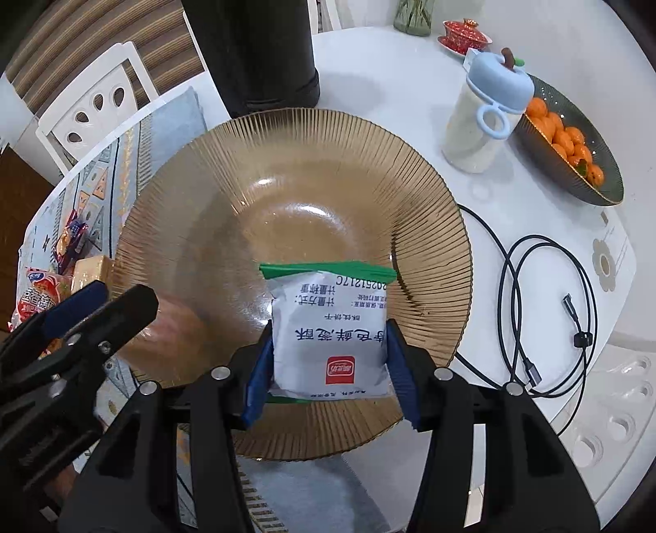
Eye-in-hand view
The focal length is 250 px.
[request] For the spot at (x=499, y=308) and the blue-lidded bottle located at (x=484, y=119), how much farther from the camera is the first?
a) 8.4 centimeters b) 3.9 centimeters c) 1.8 centimeters d) 18.4 centimeters
[reply] b
[request] Can you see whether the amber plate located at (x=286, y=172) or the spot at (x=486, y=112) is farther from the camera?
a) the spot at (x=486, y=112) b) the amber plate located at (x=286, y=172)
[reply] b
[request] Based on this photo, what's the distance between the amber plate located at (x=286, y=172) and the blue-lidded bottle located at (x=484, y=119)?
a) 40.0 centimeters b) 18.9 centimeters
[reply] b
[request] Distance between the spot at (x=356, y=70) and the spot at (x=502, y=260) please
a) 84.9 centimeters b) 130.2 centimeters c) 55.3 centimeters d) 36.1 centimeters
[reply] d
[request] Estimate depth: the spot at (x=206, y=123).
a) 143.3 centimeters b) 29.8 centimeters c) 314.3 centimeters d) 65.3 centimeters
[reply] b
